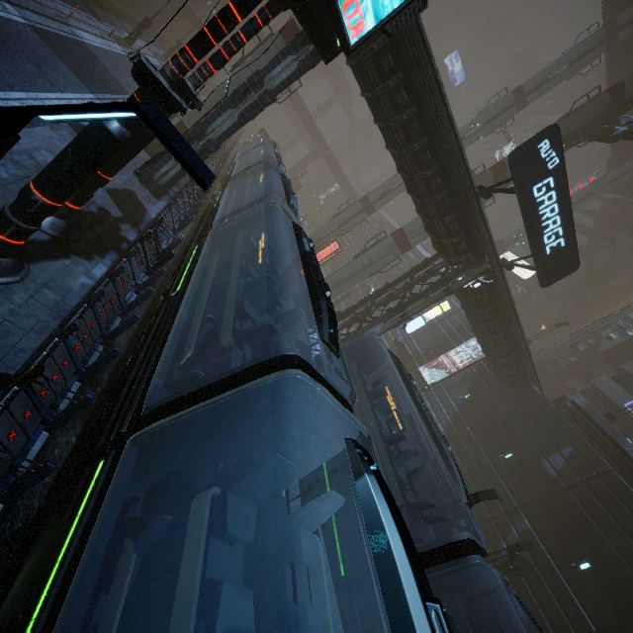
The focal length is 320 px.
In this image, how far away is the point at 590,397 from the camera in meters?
30.8

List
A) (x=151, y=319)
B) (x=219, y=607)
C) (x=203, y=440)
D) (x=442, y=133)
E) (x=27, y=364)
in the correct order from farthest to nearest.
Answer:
(x=442, y=133) → (x=151, y=319) → (x=27, y=364) → (x=203, y=440) → (x=219, y=607)

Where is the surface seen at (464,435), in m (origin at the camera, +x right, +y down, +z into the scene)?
(11.88, 9.58, 25.44)

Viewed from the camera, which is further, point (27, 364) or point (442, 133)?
point (442, 133)

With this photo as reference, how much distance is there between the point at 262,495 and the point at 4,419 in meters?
4.02

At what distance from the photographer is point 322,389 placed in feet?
15.1

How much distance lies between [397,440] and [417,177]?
1183 centimetres

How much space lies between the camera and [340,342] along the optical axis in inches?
803

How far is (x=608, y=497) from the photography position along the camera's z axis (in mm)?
18656

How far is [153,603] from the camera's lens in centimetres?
434

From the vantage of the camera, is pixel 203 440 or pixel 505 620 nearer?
pixel 203 440

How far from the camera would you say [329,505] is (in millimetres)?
4371

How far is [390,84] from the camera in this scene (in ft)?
41.0

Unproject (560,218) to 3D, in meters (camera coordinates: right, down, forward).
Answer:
(11.01, -4.45, 14.30)

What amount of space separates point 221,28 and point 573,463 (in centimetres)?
2775

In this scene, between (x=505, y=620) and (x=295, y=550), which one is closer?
(x=295, y=550)

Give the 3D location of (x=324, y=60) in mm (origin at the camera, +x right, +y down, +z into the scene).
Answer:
(189, -5746, 7113)

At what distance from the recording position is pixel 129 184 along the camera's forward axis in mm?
12742

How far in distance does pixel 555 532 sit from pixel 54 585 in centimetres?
2541

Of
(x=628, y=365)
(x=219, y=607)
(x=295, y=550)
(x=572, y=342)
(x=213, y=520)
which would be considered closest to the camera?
(x=219, y=607)

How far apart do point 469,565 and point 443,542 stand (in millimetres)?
622

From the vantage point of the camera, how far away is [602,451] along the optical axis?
2048cm

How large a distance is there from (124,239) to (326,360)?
9.06 m
